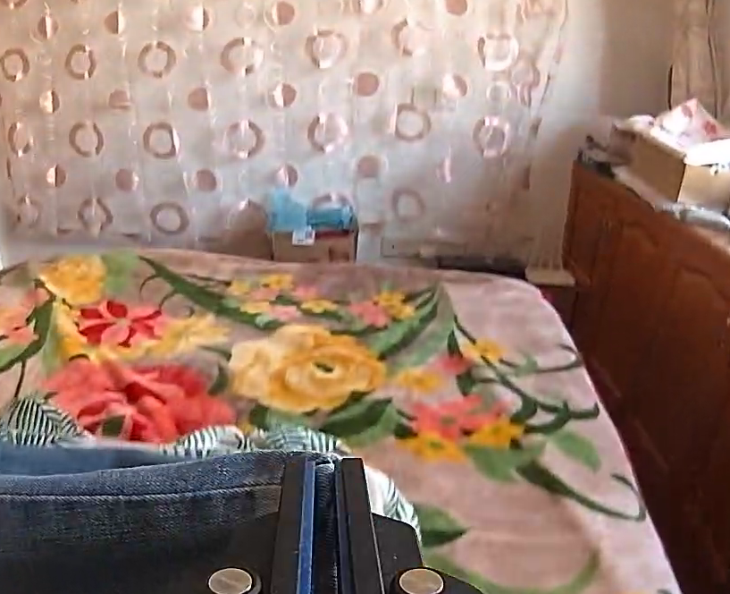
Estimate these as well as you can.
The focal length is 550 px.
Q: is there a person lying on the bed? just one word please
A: no
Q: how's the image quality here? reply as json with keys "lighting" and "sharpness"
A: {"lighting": "daylight, brighter toward the back", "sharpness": "somewhat soft"}
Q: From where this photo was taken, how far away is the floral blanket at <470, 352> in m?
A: 1.059
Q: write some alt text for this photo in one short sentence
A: a gripper and some blue denim in front of a bed with a flowery blanket, with a patterned curtain behind it.
